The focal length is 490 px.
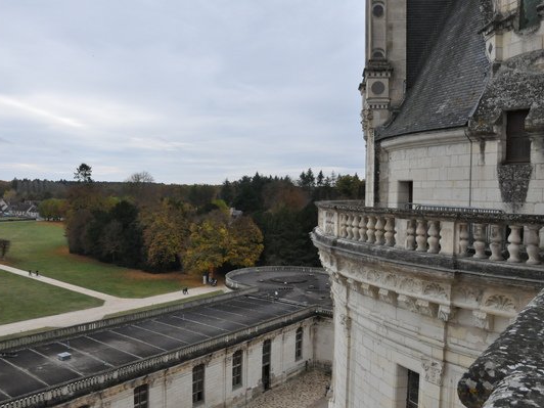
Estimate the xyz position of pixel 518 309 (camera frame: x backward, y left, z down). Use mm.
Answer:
(-7319, -3621, 1546)

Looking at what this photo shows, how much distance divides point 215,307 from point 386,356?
26035 mm

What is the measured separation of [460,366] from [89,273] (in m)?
61.4

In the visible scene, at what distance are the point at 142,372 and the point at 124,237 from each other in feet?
160

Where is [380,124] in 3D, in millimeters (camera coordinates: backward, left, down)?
(-14287, -3134, -2296)

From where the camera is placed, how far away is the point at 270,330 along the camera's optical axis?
30457 mm

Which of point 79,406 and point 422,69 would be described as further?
point 79,406

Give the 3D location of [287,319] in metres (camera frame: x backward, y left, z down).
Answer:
(-32.22, -1.03, 7.54)

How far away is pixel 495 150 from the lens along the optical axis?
9.88 meters

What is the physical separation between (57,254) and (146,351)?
2345 inches

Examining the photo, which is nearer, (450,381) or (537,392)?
(537,392)

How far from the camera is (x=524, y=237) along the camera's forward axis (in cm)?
772

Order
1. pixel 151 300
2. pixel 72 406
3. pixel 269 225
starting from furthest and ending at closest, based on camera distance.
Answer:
pixel 269 225 → pixel 151 300 → pixel 72 406

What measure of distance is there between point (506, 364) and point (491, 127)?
7970 millimetres

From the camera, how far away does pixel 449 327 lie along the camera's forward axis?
8424 mm

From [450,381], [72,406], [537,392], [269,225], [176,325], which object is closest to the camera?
[537,392]

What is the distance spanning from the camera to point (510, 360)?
2.92 metres

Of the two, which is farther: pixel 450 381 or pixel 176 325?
pixel 176 325

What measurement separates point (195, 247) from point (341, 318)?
49196mm

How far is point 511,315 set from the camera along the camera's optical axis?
24.1 feet

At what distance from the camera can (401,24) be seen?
1479 cm

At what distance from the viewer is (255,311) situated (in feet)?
112

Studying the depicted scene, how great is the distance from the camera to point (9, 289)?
51156 millimetres
